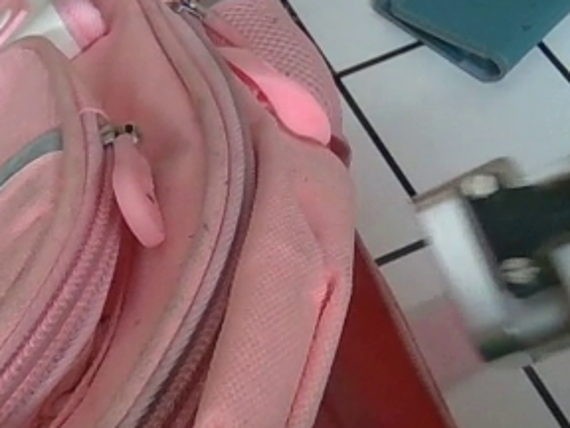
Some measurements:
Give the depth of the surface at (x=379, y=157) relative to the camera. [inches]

14.9 in

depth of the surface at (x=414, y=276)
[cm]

34.7 cm

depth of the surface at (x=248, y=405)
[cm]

10.0 cm

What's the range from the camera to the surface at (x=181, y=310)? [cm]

10.9 cm

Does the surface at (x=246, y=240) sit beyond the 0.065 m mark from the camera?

Yep

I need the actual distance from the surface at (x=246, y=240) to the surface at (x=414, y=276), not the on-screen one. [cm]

24.1 cm

